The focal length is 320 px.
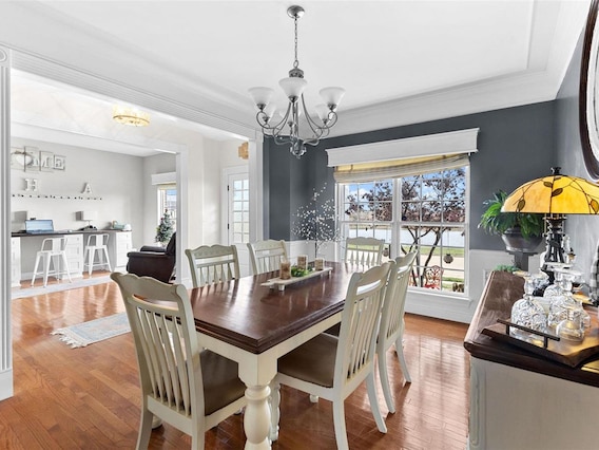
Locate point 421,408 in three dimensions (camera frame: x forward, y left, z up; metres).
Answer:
(2.14, -0.84, -1.25)

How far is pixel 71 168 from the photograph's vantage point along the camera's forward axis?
23.6 ft

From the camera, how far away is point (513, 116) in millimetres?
3427

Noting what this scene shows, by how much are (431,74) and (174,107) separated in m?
2.78

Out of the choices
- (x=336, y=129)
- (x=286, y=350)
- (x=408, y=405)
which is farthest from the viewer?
(x=336, y=129)

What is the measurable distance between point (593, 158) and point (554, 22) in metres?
1.41

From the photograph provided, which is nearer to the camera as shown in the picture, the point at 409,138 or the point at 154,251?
the point at 409,138

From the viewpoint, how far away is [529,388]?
32.4 inches

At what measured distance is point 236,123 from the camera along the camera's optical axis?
4.31 meters

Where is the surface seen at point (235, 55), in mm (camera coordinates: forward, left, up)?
(2935, 582, 1554)

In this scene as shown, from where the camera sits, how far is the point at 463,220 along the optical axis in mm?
3847

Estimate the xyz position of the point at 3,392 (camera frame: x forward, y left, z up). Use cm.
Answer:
(234, 210, -119)

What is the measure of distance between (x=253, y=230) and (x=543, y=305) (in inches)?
155

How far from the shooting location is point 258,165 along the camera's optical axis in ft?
15.4

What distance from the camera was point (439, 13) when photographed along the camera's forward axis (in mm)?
2253

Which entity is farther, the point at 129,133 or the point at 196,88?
the point at 129,133

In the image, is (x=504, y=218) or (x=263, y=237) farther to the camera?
(x=263, y=237)

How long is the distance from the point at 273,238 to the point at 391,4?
3.30 m

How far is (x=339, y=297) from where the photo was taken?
1.99 meters

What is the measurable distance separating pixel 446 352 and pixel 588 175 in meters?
1.93

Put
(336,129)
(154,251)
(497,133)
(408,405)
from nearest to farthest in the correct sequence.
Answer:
(408,405), (497,133), (336,129), (154,251)

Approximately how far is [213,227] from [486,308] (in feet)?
19.2

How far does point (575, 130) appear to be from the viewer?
2.24 m
